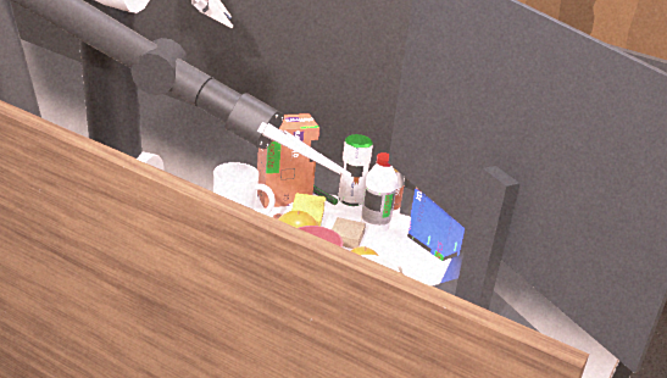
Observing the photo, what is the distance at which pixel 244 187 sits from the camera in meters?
1.42

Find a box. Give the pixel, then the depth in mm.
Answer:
(287,164), 1495 mm

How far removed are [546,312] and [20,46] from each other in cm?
89.2

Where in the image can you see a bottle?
(379, 195)

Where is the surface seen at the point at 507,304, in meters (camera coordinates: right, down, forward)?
(0.290, 0.192, 1.320)

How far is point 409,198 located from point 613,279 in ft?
2.20

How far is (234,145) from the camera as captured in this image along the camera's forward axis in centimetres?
174.6

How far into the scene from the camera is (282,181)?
151.0 cm

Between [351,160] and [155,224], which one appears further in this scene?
[351,160]

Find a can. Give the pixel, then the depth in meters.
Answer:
(357,167), 1.521 meters

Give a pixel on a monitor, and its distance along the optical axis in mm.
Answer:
[552, 156], 1052 mm

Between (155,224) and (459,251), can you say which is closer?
(155,224)

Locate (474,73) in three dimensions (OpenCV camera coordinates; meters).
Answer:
(0.207, -0.169, 1.168)

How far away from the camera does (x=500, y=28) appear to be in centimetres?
110.4

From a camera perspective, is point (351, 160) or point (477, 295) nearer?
point (477, 295)

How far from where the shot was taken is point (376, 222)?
1484 mm

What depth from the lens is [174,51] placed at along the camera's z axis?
3.553 feet

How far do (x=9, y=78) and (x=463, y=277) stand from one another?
68.9 cm

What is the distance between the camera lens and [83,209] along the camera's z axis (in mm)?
822

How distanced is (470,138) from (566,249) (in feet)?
0.78

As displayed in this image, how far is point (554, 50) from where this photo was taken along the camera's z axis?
1.02 m
